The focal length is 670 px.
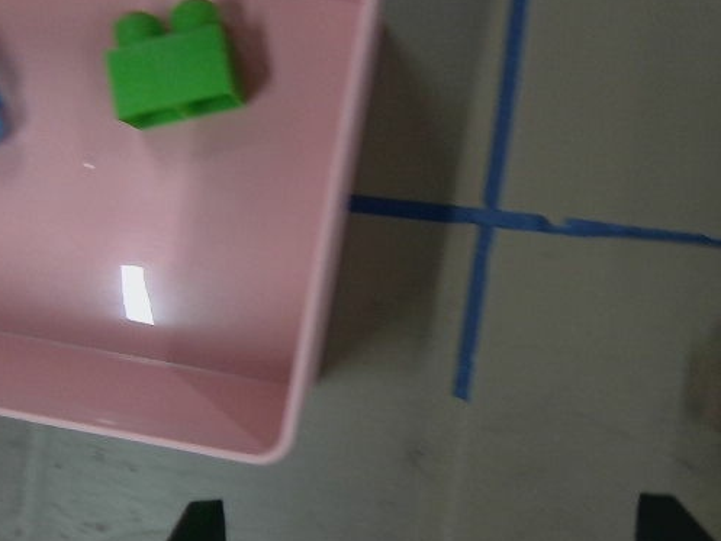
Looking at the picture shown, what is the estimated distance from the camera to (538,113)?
14.51 inches

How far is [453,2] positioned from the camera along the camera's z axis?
36.7 cm

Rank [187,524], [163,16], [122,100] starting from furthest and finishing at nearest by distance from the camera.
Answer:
[163,16], [122,100], [187,524]

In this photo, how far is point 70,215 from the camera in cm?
38.3

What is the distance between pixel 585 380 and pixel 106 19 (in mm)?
334

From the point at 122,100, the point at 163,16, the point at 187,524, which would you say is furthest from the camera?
the point at 163,16

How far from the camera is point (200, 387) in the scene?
0.355 meters

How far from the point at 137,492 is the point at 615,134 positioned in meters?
0.339

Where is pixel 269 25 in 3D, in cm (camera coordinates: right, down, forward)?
(-5.0, -13.4, 37.0)

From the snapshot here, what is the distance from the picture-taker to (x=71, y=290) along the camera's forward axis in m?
0.385

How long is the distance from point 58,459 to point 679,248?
0.373 m

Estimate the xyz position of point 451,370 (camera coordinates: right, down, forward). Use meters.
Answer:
(0.052, 0.057, 0.381)

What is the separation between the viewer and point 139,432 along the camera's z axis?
28.4cm

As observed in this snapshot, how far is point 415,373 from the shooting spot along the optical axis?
382 mm

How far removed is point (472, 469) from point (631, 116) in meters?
0.216

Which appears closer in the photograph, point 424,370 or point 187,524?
point 187,524

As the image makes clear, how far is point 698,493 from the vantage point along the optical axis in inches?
14.99

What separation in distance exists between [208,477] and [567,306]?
22.8 centimetres

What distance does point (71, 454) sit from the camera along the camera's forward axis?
395 mm

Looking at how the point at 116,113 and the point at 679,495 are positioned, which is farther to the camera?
the point at 679,495

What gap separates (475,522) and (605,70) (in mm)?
265

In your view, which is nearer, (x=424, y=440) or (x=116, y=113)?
(x=116, y=113)

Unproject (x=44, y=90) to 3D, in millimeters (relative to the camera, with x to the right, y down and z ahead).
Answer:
(-176, -100, 379)
